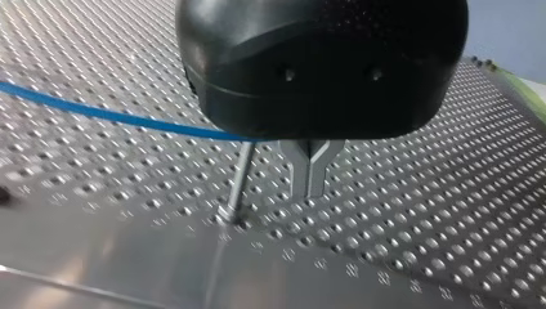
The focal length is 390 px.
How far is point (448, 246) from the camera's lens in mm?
281

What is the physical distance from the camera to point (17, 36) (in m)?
0.399

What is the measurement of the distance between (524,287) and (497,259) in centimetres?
2.5

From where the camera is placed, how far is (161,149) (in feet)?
0.975

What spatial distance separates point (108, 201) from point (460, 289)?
225mm

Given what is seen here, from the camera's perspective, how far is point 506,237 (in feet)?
1.012

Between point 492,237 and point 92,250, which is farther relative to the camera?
point 492,237

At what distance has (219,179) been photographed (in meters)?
0.282

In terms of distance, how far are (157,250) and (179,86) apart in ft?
0.704

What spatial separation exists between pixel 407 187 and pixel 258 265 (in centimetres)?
16.8

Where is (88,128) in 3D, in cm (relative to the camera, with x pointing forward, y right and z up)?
(29.7, -14.2, 2.6)

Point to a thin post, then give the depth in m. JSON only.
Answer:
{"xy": [237, 187], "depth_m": 0.240}

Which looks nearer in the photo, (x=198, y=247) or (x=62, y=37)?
(x=198, y=247)

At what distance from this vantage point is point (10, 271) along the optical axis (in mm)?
186

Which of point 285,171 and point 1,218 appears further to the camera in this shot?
point 285,171

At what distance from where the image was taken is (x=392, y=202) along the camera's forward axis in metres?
0.309

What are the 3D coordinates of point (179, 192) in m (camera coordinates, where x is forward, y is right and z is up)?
(0.261, -0.064, -0.020)

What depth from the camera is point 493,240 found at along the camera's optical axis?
0.984 ft

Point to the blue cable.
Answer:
(97,112)
